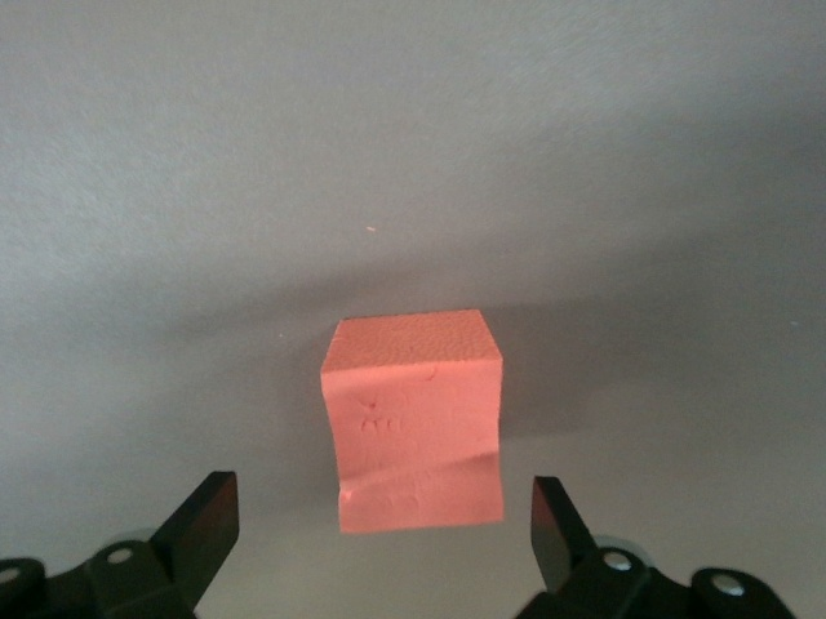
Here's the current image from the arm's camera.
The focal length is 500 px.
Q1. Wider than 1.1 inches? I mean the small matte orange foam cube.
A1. yes

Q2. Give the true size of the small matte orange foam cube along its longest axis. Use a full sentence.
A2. At full length, the small matte orange foam cube measures close to 3 inches.

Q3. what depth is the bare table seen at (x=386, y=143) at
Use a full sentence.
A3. The distance from the camera to the bare table comes out to 8 inches.

